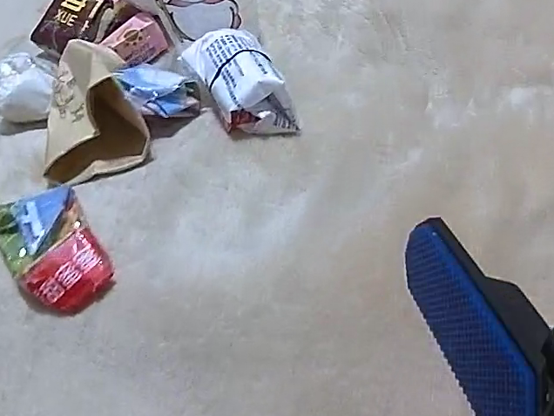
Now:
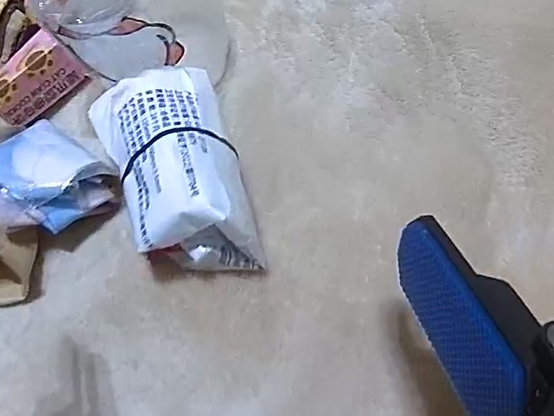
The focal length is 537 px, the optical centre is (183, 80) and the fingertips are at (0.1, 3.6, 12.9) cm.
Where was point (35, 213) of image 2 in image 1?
[153, 106]
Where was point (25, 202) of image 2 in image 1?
[149, 98]
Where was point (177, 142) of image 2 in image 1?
[250, 55]
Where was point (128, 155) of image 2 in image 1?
[216, 67]
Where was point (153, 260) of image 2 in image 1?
[230, 130]
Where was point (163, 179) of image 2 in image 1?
[244, 69]
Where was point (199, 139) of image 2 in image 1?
[261, 56]
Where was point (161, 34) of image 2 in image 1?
[231, 7]
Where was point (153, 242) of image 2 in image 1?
[240, 103]
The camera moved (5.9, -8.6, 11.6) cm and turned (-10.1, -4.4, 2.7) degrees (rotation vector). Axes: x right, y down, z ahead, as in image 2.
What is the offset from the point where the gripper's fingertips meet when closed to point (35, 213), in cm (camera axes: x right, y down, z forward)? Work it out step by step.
Same point in image 1: (153, 106)
Lens distortion: small
Corrected for the turn = (153, 106) rotated by (10.1, 4.4, -2.7) degrees = (193, 11)
Shift in y = 11 - 213 = -202 px
Pixels from centre = 11 - 80 = -69 px
Depth = (focal length × move down - pixels from centre × move ahead) / shift = (537 × (-8.6) - (-69) × 11.6) / (-202) = (-4618.2 - (-800.4)) / (-202) = -3817.8 / (-202) = 18.9 cm
Right of the camera ≈ -5.5 cm
Down from the camera ≈ 4.9 cm
From the fingertips = (right, down, depth) - fingertips = (-5.5, 4.9, 18.9) - (0.1, 3.6, 12.9) = (-5.6, 1.3, 6.0) cm
Between the fingers? no
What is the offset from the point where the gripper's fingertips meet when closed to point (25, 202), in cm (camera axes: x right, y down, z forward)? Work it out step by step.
Same point in image 1: (149, 98)
Lens distortion: small
Corrected for the turn = (149, 98) rotated by (10.1, 4.4, -2.7) degrees = (189, 3)
Shift in y = 3 - 202 = -199 px
Pixels from centre = 3 - 80 = -77 px
Depth = (focal length × move down - pixels from centre × move ahead) / shift = (537 × (-8.6) - (-77) × 11.6) / (-199) = (-4618.2 - (-893.2)) / (-199) = -3725 / (-199) = 18.7 cm
Right of the camera ≈ -5.8 cm
Down from the camera ≈ 4.5 cm
From the fingertips = (right, down, depth) - fingertips = (-5.8, 4.5, 18.7) - (0.1, 3.6, 12.9) = (-5.9, 0.9, 5.8) cm
Between the fingers? no
